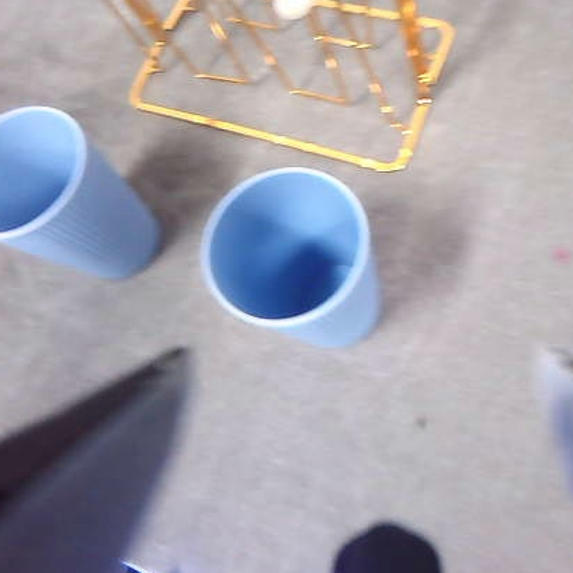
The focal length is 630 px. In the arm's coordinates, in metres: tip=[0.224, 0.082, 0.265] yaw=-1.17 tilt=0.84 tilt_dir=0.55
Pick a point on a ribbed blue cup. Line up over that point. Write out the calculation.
Ribbed blue cup: at (33, 187)
Going straight down, the gripper lands at: (450, 497)
Error right in the picture ≈ -0.257 m
Error up in the picture ≈ 0.180 m
Picture right, in the arm's axes = (cos(yaw), sin(yaw)) = (cos(-1.17), sin(-1.17)) = (0.390, -0.921)
Picture up, in the arm's axes = (-sin(yaw), cos(yaw)) = (0.921, 0.390)
Move = error right × picture right + error up × picture up = -0.257 × (0.390, -0.921) + 0.180 × (0.921, 0.390) = (0.066, 0.307) m
Target = tip + move = (0.224, 0.082) + (0.066, 0.307) = (0.290, 0.389) m
Distance to move = √(0.066² + 0.307²) = 0.314 m
Already lined up (within 0.02 m)? 0.314 ≥ 0.02, so no
